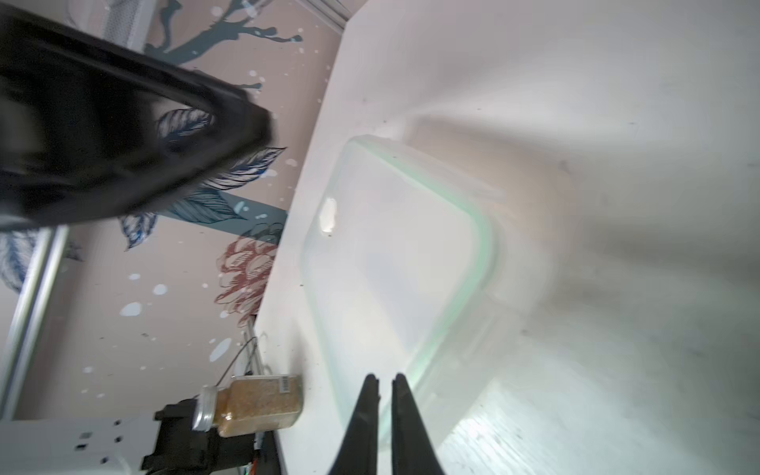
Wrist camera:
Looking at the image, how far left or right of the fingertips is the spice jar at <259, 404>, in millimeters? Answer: 151 mm left
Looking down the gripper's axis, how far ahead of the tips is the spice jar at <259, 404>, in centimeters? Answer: 14.5 cm
